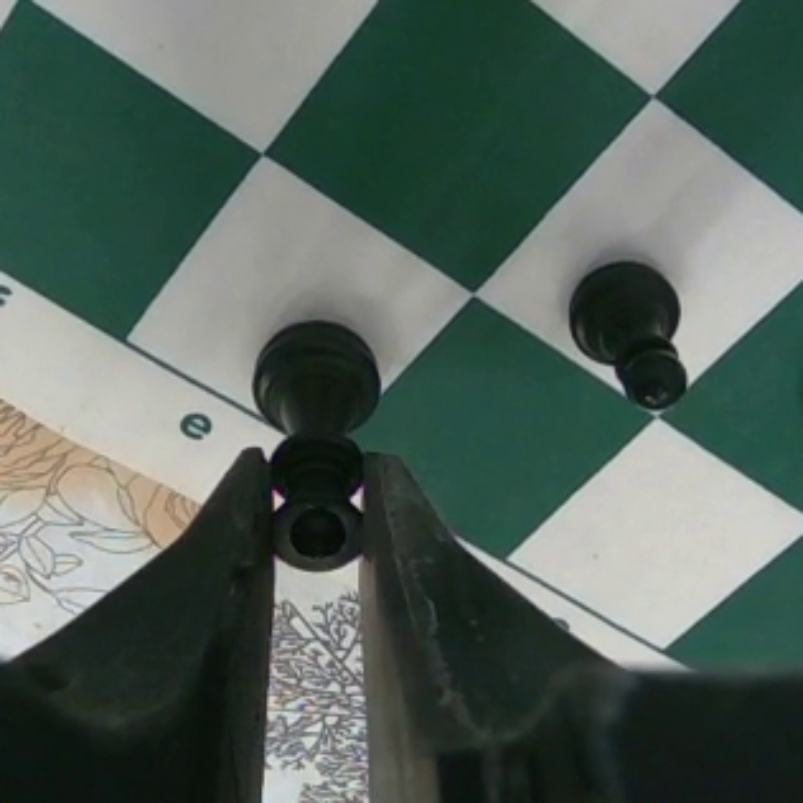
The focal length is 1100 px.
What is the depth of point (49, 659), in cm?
7.8
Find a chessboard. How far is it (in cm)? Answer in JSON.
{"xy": [141, 34], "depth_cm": 14.2}
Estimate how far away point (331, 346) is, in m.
0.162
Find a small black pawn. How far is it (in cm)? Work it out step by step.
Location: (628, 311)
Endpoints: (606, 364), (674, 296)
Span in pixels = √((674 − 606)² + (364 − 296)²) = 96 px
Real span ≈ 1.4 cm
Depth = focal length × real span ÷ span in pixels = 1100 × 1.4 ÷ 96 = 16.0 cm
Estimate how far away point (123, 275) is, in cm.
16.0
